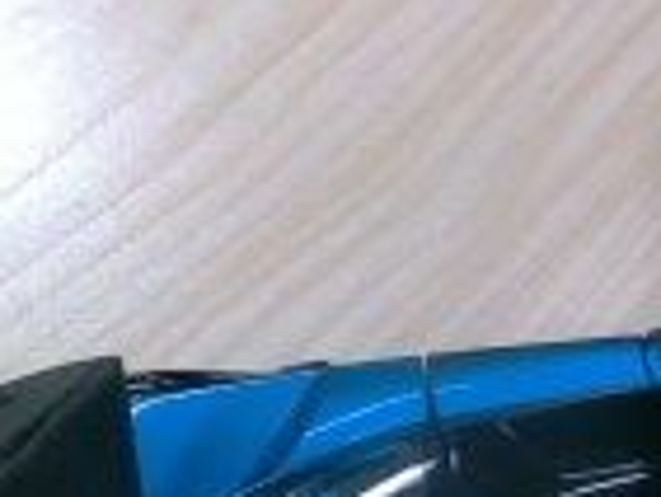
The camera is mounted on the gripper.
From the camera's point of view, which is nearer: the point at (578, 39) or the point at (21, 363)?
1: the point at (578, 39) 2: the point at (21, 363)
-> 2
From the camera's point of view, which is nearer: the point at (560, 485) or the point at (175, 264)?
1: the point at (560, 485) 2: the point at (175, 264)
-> 1
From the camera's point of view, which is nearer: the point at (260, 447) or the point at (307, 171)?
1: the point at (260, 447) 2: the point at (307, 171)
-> 1
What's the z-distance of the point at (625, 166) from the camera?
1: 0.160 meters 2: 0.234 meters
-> 1
